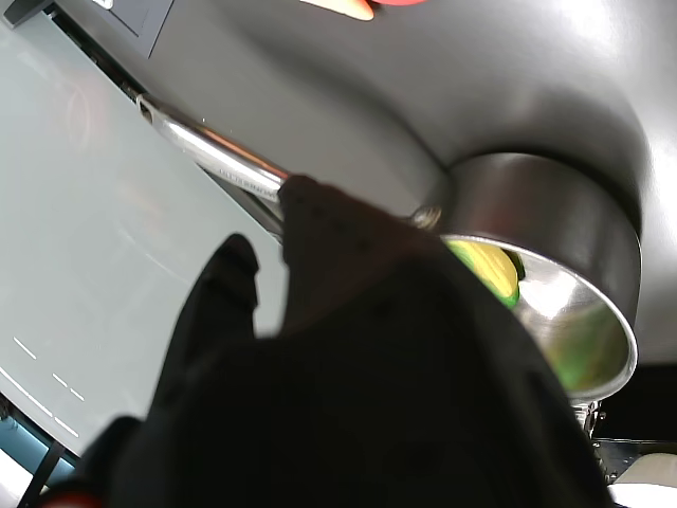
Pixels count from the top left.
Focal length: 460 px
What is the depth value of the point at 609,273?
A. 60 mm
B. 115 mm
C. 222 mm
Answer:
C.
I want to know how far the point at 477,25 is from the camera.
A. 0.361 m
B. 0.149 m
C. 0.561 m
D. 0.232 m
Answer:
D.
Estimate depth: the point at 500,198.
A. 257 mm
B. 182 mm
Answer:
A.
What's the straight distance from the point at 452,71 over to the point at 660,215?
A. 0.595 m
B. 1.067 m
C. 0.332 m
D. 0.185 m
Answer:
D.
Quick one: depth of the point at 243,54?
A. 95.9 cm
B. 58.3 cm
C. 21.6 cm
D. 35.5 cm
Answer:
D.
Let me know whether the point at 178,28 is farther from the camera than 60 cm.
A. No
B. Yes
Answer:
A.
